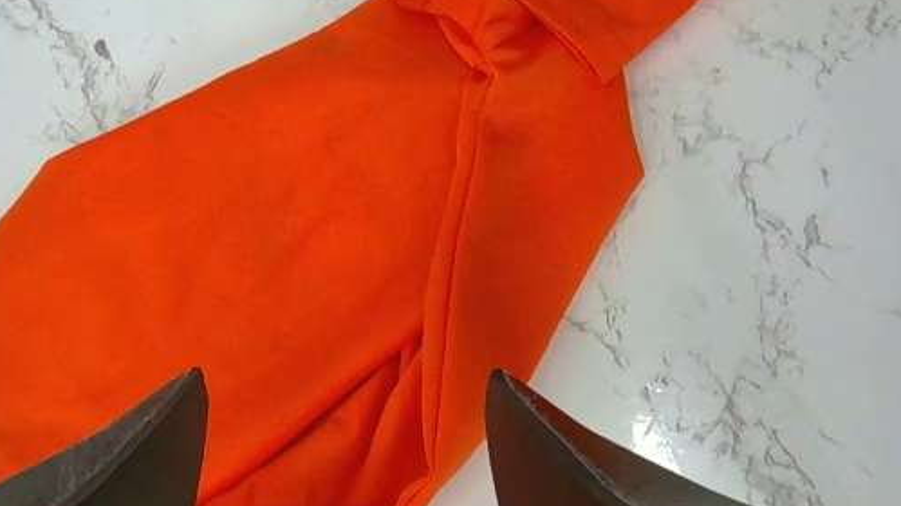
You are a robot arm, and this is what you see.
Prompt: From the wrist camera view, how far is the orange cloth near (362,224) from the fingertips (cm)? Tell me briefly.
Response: Looks like 14 cm.

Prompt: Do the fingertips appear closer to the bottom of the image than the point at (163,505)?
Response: No.

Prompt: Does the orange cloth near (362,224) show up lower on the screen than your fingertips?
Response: No.

